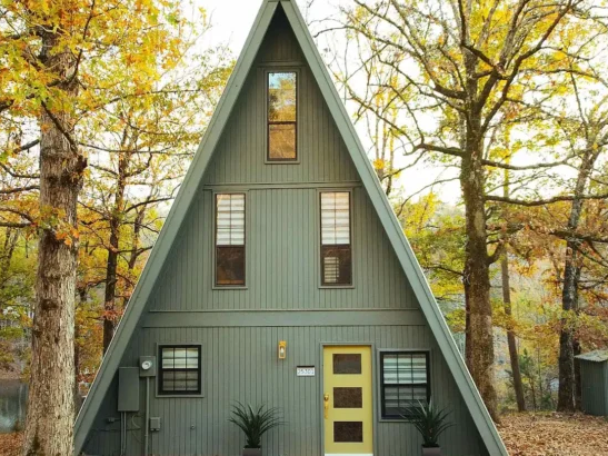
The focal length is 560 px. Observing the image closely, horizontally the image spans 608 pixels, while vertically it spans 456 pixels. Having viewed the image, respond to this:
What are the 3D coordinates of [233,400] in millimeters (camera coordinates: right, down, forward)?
(-1108, 2732, 8814)

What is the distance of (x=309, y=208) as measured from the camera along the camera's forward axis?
30.0ft

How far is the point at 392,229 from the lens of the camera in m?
8.28

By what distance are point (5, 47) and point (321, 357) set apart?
6059mm

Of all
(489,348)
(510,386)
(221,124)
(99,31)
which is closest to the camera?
(99,31)

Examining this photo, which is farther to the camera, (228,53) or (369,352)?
(228,53)

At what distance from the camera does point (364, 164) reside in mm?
8341

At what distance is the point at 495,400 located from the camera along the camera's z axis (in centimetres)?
1185

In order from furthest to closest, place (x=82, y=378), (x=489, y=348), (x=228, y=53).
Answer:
1. (x=82, y=378)
2. (x=228, y=53)
3. (x=489, y=348)

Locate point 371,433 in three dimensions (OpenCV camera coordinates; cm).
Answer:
(105, 319, 870)

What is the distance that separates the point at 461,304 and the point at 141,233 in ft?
38.2

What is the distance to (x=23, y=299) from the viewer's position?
17030 mm

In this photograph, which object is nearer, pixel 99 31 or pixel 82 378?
pixel 99 31

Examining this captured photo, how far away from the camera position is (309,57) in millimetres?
8502

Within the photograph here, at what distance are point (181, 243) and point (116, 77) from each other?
283 centimetres

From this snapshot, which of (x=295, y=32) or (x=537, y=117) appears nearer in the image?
(x=295, y=32)

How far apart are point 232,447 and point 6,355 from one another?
10.6 m

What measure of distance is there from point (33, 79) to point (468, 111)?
8.67 m

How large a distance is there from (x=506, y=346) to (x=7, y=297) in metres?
33.0

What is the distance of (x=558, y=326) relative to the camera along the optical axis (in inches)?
615

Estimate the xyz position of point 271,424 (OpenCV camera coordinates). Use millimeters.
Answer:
(-503, 3052, 8682)

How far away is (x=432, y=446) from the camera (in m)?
8.27

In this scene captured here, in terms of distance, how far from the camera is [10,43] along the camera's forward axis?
5463 mm
